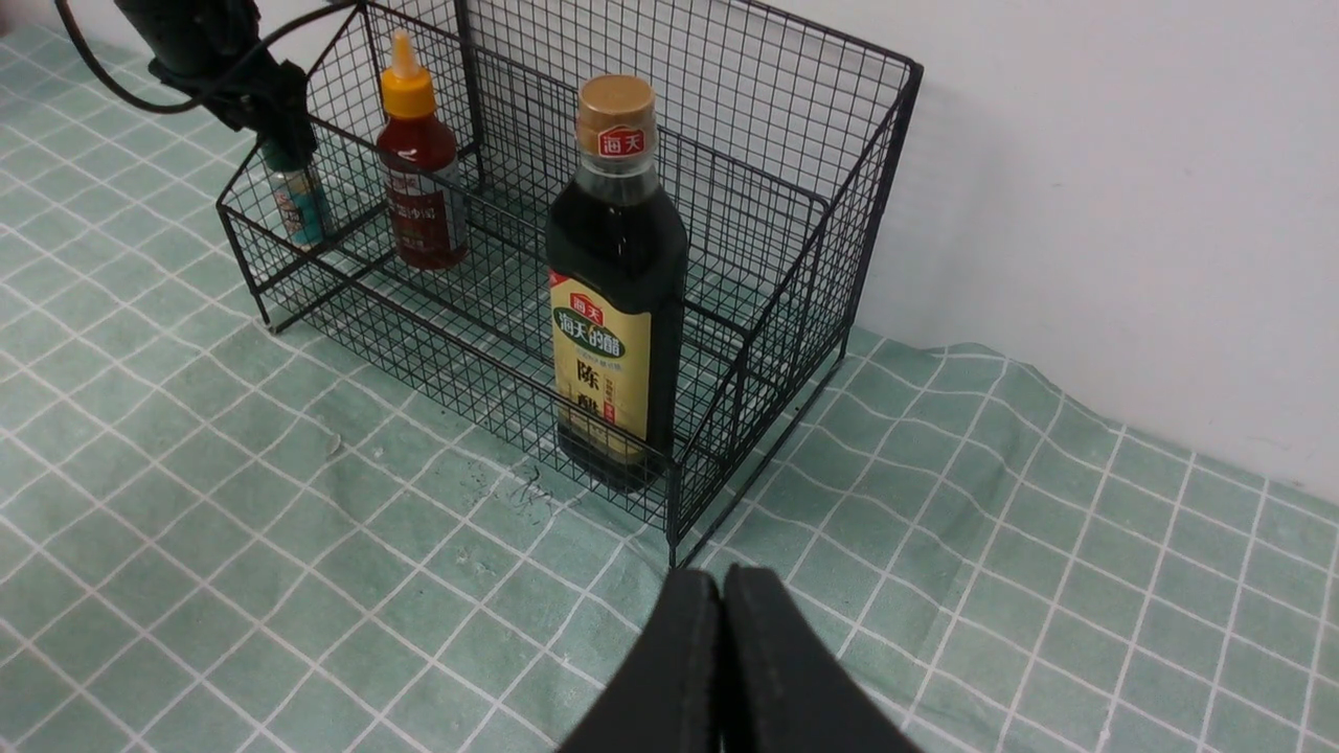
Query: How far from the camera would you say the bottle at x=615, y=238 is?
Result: 445 mm.
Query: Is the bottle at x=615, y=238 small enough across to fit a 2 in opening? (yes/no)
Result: No.
